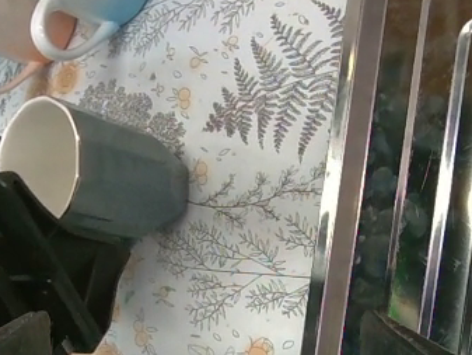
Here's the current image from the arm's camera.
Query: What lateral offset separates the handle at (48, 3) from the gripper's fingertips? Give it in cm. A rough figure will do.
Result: 11 centimeters to the left
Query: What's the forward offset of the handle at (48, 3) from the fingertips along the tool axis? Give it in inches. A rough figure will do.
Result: 12 inches
